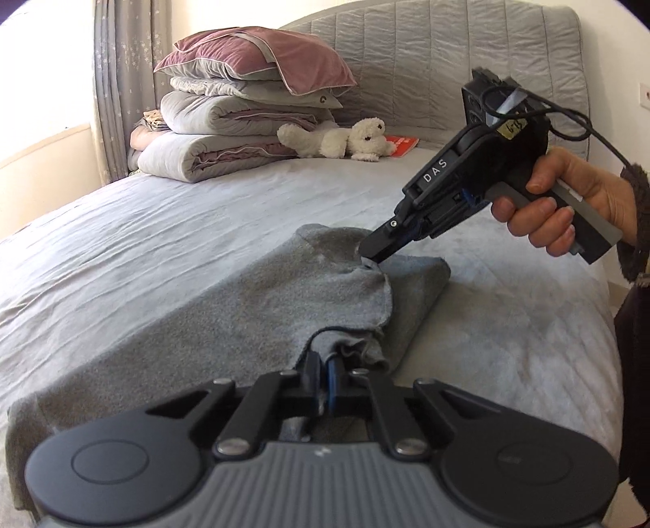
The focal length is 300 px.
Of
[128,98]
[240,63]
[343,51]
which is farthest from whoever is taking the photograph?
[128,98]

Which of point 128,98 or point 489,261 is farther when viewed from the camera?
point 128,98

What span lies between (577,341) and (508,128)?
176 millimetres

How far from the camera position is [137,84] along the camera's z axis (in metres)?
1.697

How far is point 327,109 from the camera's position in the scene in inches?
38.89

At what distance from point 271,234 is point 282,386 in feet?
1.072

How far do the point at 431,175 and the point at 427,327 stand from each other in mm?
112

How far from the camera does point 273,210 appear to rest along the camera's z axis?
1.583 feet

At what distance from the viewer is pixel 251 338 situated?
188mm

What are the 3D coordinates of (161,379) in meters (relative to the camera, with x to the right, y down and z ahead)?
(-0.097, 0.057, 0.157)

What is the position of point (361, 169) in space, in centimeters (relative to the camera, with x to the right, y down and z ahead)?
(9.2, -27.8, 68.7)

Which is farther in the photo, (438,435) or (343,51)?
(343,51)

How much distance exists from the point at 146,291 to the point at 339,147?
2.204 ft

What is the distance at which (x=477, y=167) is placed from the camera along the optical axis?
0.184 meters

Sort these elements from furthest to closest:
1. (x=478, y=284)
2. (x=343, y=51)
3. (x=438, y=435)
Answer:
(x=343, y=51) → (x=478, y=284) → (x=438, y=435)

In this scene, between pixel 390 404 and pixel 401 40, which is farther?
pixel 401 40

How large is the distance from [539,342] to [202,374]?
240mm

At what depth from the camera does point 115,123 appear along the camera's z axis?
5.440 feet

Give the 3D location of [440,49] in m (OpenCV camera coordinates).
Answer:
(0.400, -0.804, 0.740)

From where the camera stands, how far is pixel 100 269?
35.7 cm

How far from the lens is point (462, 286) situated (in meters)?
0.262

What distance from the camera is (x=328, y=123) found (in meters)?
0.941

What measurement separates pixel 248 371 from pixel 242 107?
2.696ft
